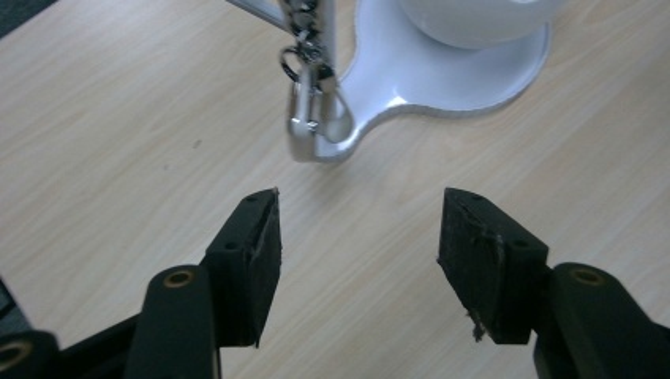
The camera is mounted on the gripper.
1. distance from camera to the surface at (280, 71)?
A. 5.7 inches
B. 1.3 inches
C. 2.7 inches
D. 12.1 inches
D
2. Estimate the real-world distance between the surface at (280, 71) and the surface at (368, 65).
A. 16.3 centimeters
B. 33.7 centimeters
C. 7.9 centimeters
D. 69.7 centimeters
C
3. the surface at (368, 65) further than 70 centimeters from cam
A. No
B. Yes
A
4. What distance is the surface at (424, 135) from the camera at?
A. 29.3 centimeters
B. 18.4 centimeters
A
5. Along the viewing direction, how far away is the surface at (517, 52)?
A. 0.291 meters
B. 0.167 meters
A
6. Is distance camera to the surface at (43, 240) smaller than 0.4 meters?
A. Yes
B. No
A
